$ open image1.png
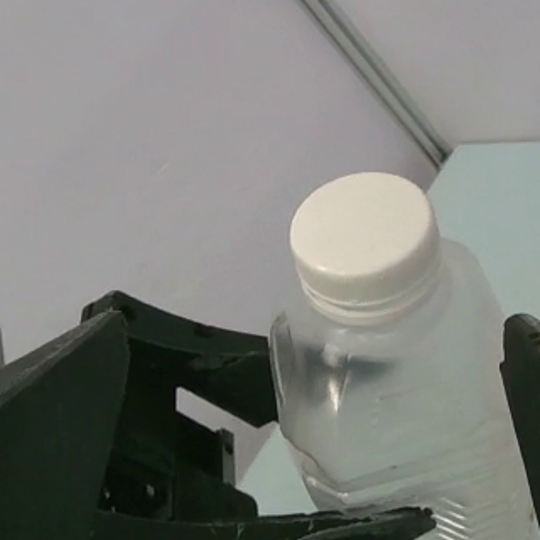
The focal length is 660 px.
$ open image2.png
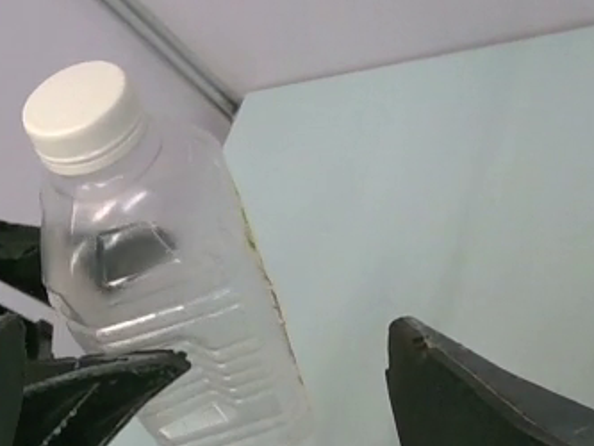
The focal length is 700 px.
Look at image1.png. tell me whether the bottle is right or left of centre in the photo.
right
